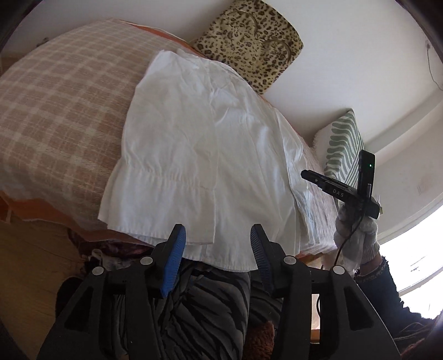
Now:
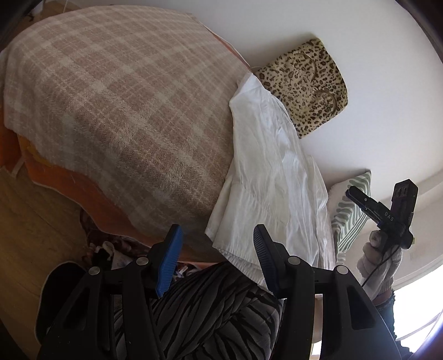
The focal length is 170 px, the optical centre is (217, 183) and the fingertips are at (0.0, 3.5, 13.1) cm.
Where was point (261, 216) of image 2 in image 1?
[164, 188]
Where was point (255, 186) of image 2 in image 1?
[150, 161]
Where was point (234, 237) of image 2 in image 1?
[125, 216]
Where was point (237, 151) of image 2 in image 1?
[125, 133]
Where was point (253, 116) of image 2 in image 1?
[165, 90]
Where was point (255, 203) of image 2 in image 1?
[152, 177]
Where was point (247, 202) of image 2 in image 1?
[138, 179]
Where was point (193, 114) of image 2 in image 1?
[87, 119]
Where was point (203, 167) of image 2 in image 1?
[93, 162]
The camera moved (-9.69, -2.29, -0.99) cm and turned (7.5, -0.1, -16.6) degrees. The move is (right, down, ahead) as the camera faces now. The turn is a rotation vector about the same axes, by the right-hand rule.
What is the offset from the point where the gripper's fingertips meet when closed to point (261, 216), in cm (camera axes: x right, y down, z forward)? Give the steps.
Match in image 1: (164, 188)
Lens distortion: small
Without the rotation = (164, 188) rotated by (-7.5, 0.1, 16.6) degrees = (162, 195)
Parallax in x = 162 − 261 = -99 px
Pixels from centre = 162 − 217 = -55 px
Depth = (focal length × move right − pixels from centre × move ahead) ÷ parallax = (170 × (-9.69) − (-55) × (-0.99)) ÷ (-99) = (-1647.3 − 54.45) ÷ (-99) = -1701.75 ÷ (-99) = 17.2 cm
Right of the camera ≈ 4.6 cm
Down from the camera ≈ 3.5 cm
From the fingertips = (right, down, depth) − fingertips = (4.6, 3.5, 17.2) − (0.0, 3.5, 13.1) = (4.6, 0.0, 4.1) cm
Between the fingers? no
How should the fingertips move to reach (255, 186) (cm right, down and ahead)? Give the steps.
Match in image 1: (150, 161)
Lens distortion: small
Without the rotation = (150, 161) rotated by (-7.5, 0.1, 16.6) degrees = (157, 165)
Parallax in x = 157 − 255 = -98 px
Pixels from centre = 157 − 217 = -60 px
Depth = (focal length × move right − pixels from centre × move ahead) ÷ parallax = (170 × (-9.69) − (-60) × (-0.99)) ÷ (-98) = (-1647.3 − 59.4) ÷ (-98) = -1706.7 ÷ (-98) = 17.4 cm
Right of the camera = (x − centre x) × depth ÷ focal length = (255 − 217) × 17.4 ÷ 170 = 3.9 cm
Down from the camera = (y − centre y) × depth ÷ focal length = (186 − 183) × 17.4 ÷ 170 = 0.3 cm
From the fingertips = (right, down, depth) − fingertips = (3.9, 0.3, 17.4) − (0.0, 3.5, 13.1) = (3.9, -3.2, 4.3) cm
Between the fingers? no
